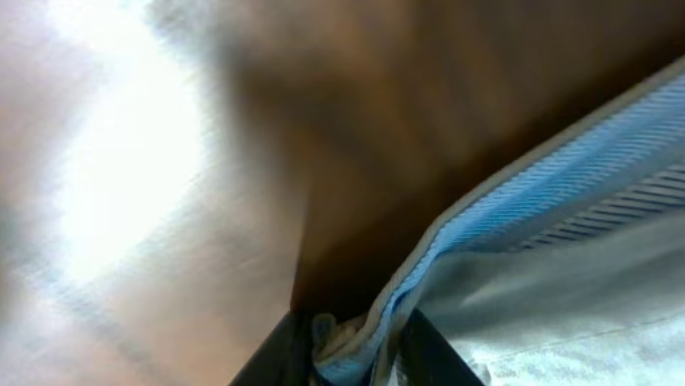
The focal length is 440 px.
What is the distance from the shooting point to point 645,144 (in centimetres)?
7.1

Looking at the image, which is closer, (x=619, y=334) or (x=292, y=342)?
(x=292, y=342)

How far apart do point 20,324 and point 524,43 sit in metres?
0.110

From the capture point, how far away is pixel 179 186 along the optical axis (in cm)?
7.4

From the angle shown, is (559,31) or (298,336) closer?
(559,31)

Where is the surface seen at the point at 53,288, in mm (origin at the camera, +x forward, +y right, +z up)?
(87, -57, -19)

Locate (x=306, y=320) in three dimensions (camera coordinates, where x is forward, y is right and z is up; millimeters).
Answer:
(90, -7, -26)

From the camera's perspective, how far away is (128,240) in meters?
0.080

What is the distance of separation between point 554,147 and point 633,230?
0.030 m

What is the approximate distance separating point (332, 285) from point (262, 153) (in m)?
0.033

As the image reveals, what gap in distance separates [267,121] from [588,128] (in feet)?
0.166

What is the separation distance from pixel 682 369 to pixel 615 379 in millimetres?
15

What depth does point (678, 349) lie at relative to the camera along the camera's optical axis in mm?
99

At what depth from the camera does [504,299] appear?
0.091m

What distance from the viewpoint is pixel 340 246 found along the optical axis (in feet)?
0.273

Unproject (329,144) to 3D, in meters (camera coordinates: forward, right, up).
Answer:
(0.070, -0.002, 0.008)

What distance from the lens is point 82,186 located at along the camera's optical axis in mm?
73

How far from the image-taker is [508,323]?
3.74 inches

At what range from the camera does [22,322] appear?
9.2cm

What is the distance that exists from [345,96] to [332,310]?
0.159 feet

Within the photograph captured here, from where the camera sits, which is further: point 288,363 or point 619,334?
point 619,334
